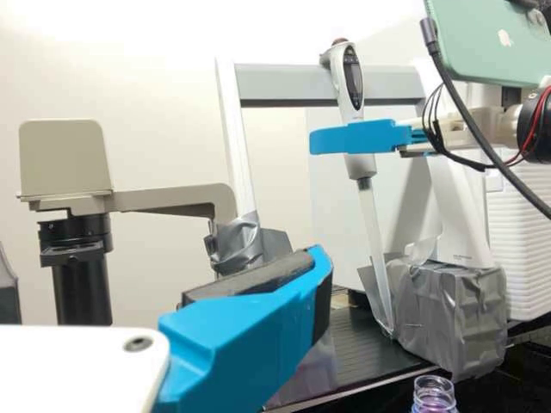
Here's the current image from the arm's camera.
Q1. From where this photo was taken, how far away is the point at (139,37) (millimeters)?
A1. ~1097mm

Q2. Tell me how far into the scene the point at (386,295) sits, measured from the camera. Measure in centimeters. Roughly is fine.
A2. ~53cm

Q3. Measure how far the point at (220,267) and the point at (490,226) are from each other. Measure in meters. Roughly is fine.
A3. ~0.35m

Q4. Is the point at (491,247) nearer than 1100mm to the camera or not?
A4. yes

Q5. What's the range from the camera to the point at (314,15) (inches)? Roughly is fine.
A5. ~49in

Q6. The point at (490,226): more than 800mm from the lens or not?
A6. no

